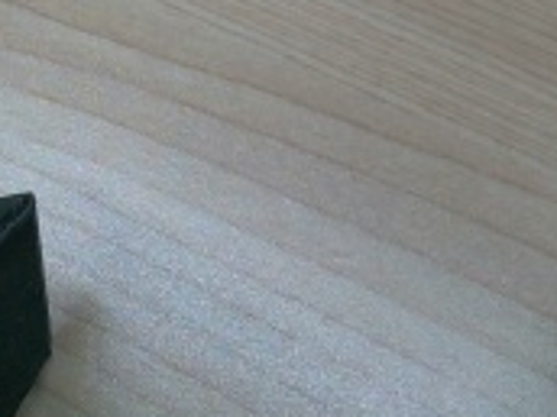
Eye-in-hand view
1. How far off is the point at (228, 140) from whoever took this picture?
Around 118 millimetres.
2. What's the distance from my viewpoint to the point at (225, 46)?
Around 126 millimetres.
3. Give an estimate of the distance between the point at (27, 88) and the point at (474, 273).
Around 81 millimetres.
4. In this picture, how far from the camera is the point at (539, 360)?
Around 103 millimetres.
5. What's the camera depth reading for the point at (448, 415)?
Around 100 millimetres.
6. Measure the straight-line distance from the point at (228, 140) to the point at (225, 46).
Around 19 millimetres.
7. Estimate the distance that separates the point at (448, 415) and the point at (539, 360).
Around 16 millimetres.
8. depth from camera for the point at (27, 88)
Around 123 millimetres.
